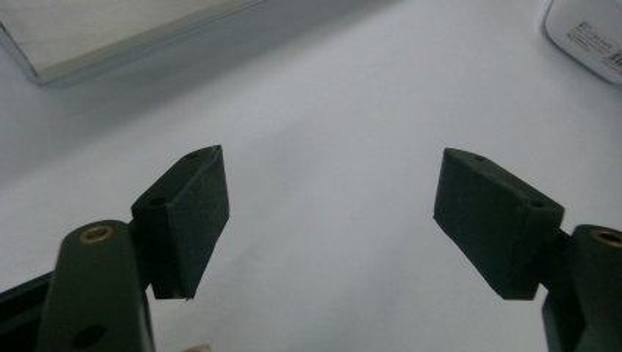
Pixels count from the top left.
what is distance of the surface at 210,143 to the camera
=> 19.0 centimeters or so.
Who's farther from the camera here, the surface at 418,299 or the surface at 493,34?
=> The surface at 493,34, it's more distant.
What's the additional depth of the surface at 564,128 compared with the surface at 166,148?
=> Close to 9.3 centimeters.
What is the true 3D distance from the surface at 564,128 to the surface at 418,299?
=> I get 21.4 centimeters.
